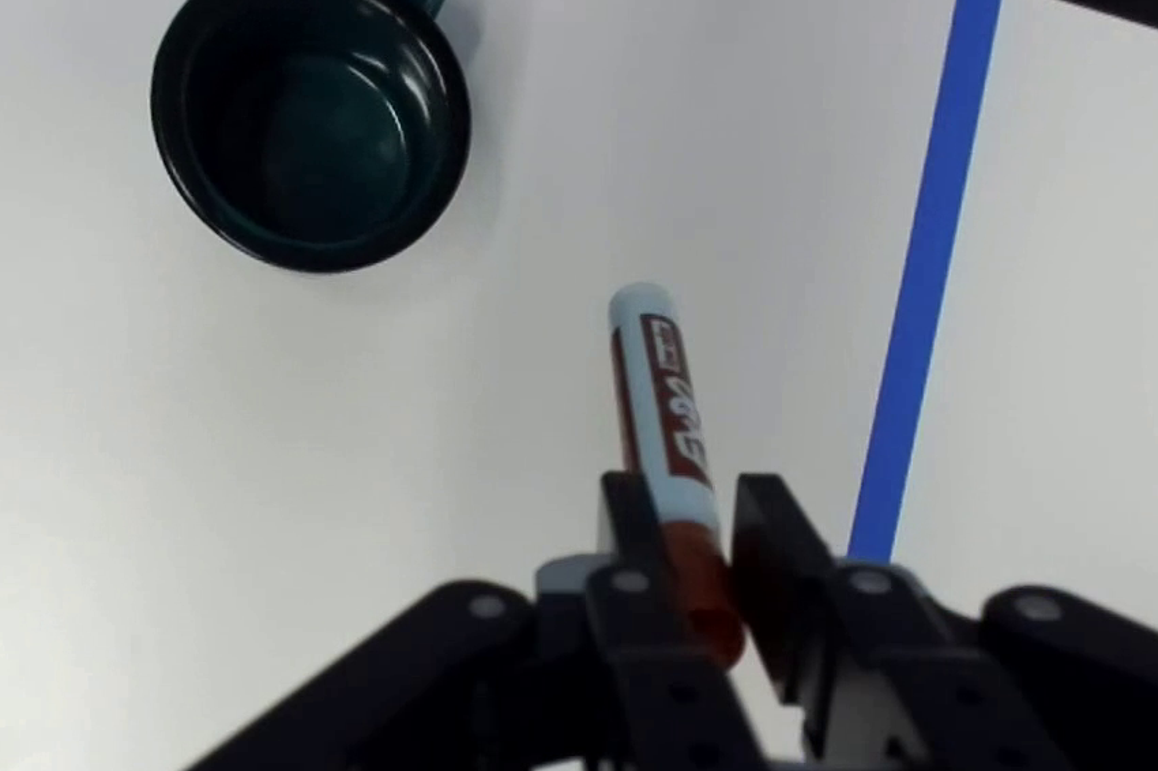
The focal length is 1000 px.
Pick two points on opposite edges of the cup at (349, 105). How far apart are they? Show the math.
Real size ≈ 10.2 cm
Edge pixels: (154, 129), (467, 91)
Size in pixels = √((467 - 154)² + (129 - 91)²) = 315 px
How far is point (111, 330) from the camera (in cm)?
41.1
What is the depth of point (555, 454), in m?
0.450
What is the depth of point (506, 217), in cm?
43.7
